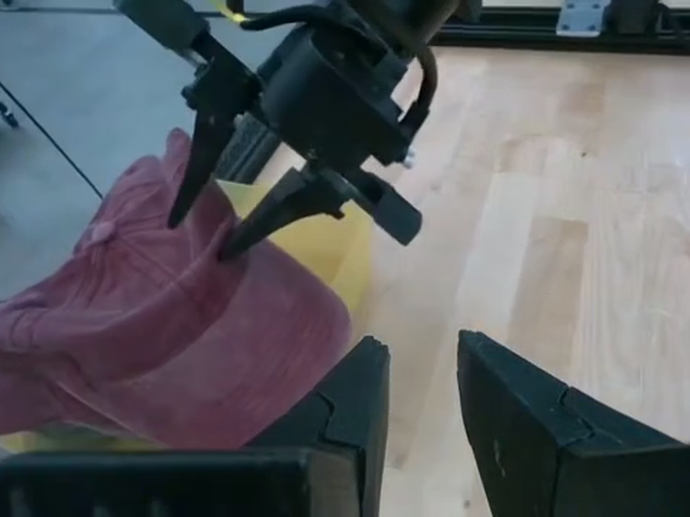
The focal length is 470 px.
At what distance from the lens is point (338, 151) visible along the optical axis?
216 millimetres

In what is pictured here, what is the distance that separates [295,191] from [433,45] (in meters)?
0.479

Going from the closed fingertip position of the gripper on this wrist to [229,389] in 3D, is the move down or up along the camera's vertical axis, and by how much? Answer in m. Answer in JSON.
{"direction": "down", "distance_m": 0.060}

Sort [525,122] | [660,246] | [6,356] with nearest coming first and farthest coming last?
[6,356] < [660,246] < [525,122]

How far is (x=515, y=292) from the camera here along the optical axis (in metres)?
0.374

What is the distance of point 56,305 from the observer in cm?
28.3

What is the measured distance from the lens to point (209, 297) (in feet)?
0.923

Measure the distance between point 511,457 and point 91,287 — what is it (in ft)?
0.963

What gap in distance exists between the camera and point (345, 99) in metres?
0.202

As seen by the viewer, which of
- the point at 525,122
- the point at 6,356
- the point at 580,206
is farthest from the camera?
the point at 525,122

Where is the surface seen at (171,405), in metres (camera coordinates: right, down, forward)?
(-0.105, 0.090, 0.288)

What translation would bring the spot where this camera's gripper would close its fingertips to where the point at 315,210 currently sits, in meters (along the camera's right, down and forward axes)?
(-0.033, -0.047, 0.150)

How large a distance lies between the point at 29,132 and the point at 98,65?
24.45 inches

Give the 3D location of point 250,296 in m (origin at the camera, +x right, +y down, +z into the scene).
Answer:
(-0.057, 0.023, 0.288)

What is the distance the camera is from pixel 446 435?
0.317 m

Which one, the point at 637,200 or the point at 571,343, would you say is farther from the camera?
the point at 637,200

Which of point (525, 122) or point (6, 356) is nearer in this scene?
point (6, 356)

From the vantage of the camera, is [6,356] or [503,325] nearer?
[6,356]

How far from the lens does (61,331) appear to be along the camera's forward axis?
26.0 centimetres

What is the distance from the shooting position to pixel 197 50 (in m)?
0.224

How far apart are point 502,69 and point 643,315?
1.183 feet

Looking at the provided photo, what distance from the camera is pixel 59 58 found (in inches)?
118.23

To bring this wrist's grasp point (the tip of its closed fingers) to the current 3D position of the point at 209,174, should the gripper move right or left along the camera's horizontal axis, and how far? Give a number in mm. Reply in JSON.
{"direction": "left", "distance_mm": 88}

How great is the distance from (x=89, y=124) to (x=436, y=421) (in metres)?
2.627

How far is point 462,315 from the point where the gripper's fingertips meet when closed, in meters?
0.276

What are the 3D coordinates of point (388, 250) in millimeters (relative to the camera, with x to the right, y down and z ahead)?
(41, -7, 429)

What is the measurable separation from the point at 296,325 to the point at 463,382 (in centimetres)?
20.1
